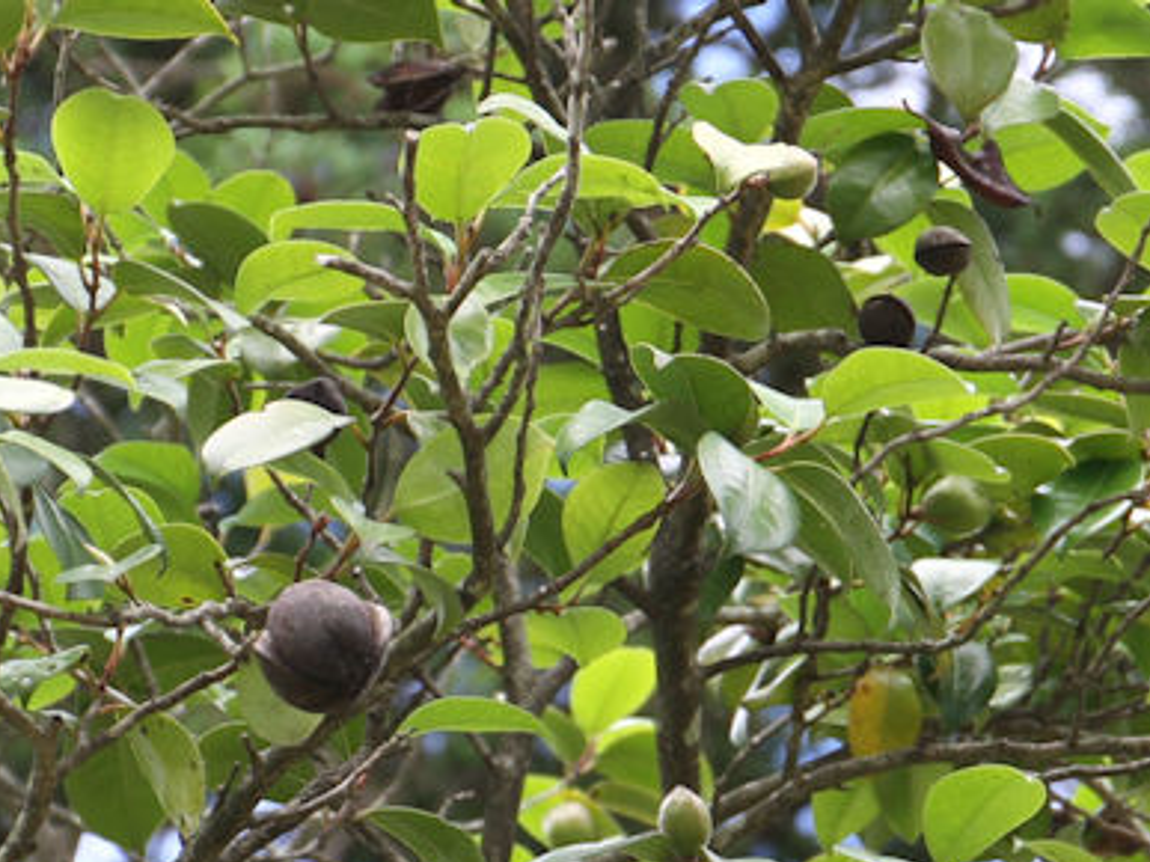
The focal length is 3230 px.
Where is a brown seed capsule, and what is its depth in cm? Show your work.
Pixel: (322, 646)
Opposite edges: (274, 691), (366, 601)
Size in the image = √((366 − 274)² + (691 − 601)²) = 129 px
True size ≈ 4.0 cm
Depth = focal length × true size / size in the image = 3230 × 4.0 / 129 = 100.2 cm
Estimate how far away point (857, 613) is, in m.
1.325
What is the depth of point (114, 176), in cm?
110.2
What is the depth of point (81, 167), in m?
1.100
